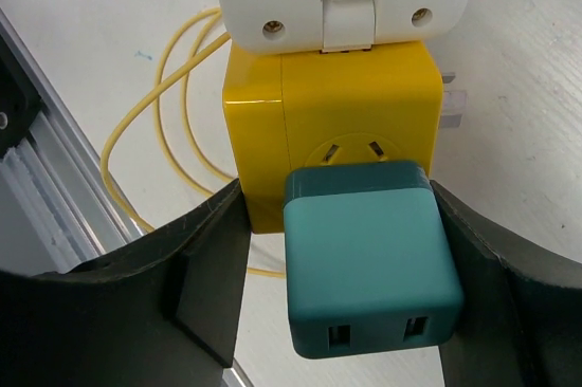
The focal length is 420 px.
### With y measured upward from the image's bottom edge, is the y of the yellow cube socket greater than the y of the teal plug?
Yes.

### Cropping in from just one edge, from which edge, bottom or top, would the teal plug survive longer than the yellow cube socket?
Top.

